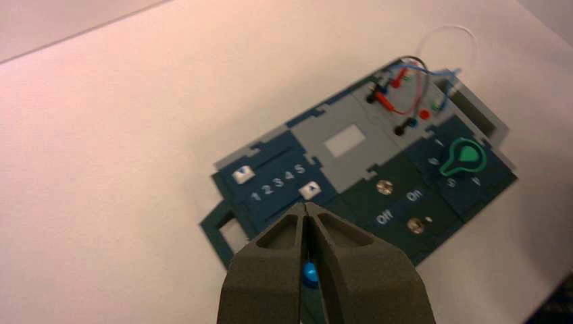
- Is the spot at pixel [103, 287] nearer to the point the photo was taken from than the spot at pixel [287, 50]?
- Yes.
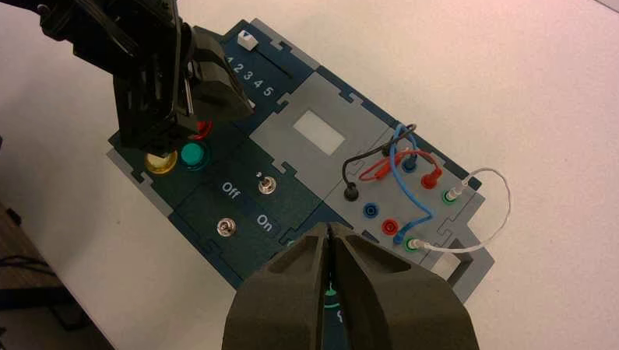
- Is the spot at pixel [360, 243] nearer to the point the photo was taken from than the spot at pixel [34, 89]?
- Yes.
